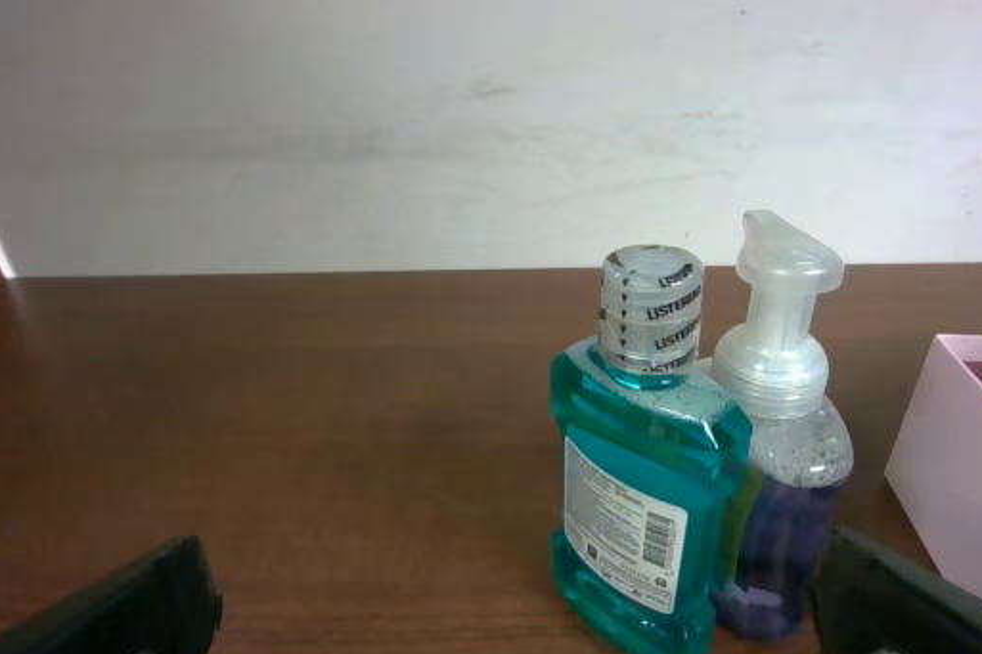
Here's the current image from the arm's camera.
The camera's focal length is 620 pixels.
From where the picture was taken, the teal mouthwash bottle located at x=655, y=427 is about 19.8 centimeters away.
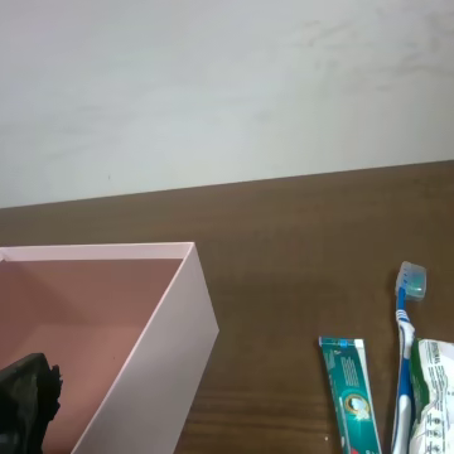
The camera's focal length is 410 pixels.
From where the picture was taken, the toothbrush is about 34.9 centimeters away.
